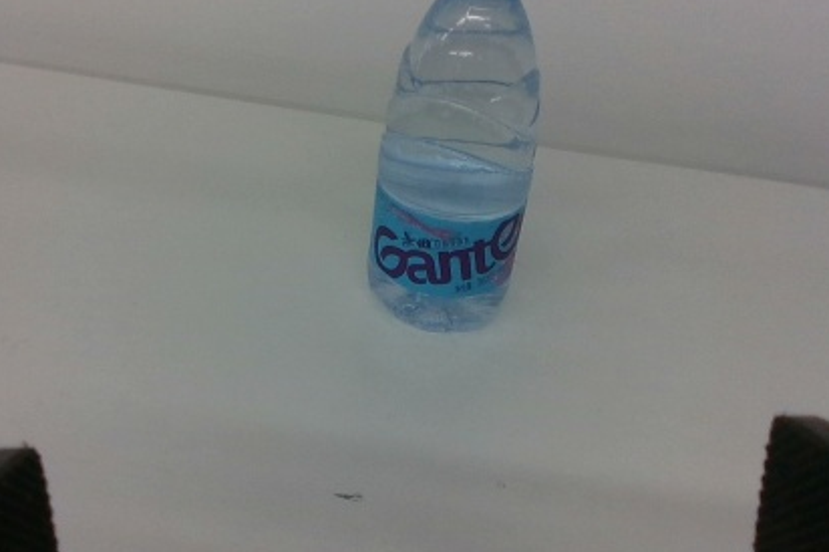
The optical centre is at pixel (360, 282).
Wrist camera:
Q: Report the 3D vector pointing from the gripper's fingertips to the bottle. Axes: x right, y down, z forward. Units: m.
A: (0.029, -0.082, 0.224)
